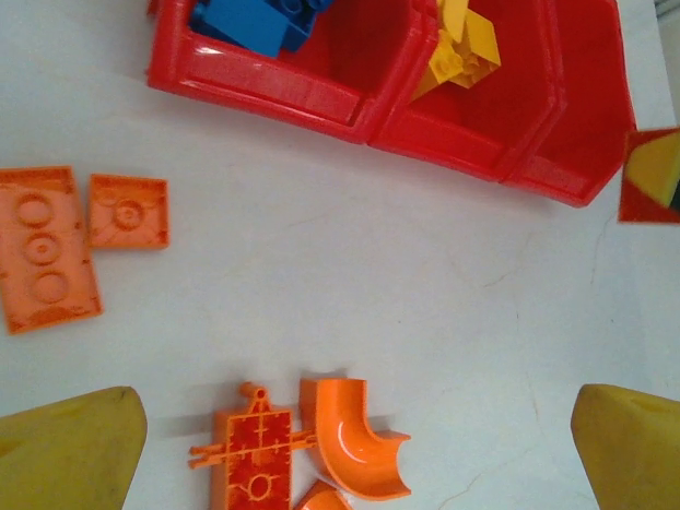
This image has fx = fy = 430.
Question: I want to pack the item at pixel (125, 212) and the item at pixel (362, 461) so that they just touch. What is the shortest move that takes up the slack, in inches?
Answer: 3.9

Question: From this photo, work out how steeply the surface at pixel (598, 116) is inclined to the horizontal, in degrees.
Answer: 86

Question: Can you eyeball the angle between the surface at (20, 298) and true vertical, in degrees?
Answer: 84

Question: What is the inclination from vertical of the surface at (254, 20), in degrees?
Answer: 89

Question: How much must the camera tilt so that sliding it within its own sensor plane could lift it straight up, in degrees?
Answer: 56

